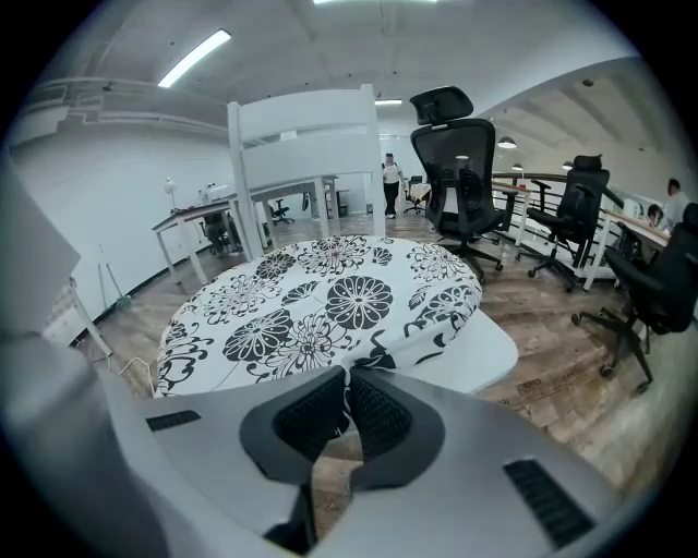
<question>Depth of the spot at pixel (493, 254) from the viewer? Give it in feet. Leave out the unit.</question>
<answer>4.3</answer>
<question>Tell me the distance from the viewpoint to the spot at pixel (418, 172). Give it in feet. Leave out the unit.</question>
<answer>13.6</answer>
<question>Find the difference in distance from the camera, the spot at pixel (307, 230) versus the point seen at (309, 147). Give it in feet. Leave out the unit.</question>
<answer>9.1</answer>
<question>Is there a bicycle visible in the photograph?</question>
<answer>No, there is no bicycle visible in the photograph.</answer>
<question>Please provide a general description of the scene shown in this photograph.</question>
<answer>The photograph shows an indoor workspace seen through a wide-angle lens, with gripper jaws in the foreground close to a round cushion with a black and white floral pattern on a white chair. Black office chairs and desks stand on a wood-look floor, and a few people are visible in the background. The walls and ceiling are pale, and the room is lit by overhead lights.</answer>
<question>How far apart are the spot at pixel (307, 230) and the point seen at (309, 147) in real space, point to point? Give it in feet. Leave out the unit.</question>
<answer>9.7</answer>
